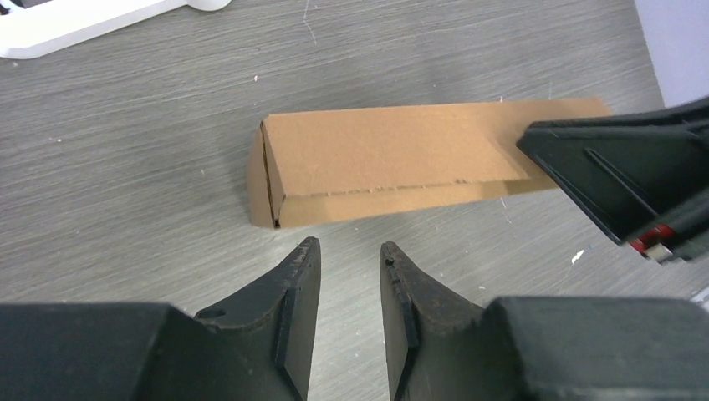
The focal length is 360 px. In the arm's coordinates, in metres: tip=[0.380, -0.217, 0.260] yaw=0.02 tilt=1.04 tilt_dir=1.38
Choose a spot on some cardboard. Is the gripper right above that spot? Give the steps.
Cardboard: at (345, 164)
Going straight down, the gripper lands at: (274, 248)
Gap right in the picture ≈ 0.011 m
Gap up in the picture ≈ 0.043 m
Picture right, in the arm's axes = (cos(yaw), sin(yaw)) = (cos(0.02), sin(0.02)) = (1.000, 0.020)
Picture up, in the arm's axes = (-sin(yaw), cos(yaw)) = (-0.020, 1.000)
Move = gap right · picture right + gap up · picture up = 0.011 · (1.000, 0.020) + 0.043 · (-0.020, 1.000) = (0.010, 0.043) m
Goal = tip + move = (0.380, -0.217) + (0.010, 0.043) = (0.390, -0.174) m
Distance to move = √(0.010² + 0.043²) = 0.044 m
Lined up (within 0.02 m)? 0.044 ≥ 0.02, so no
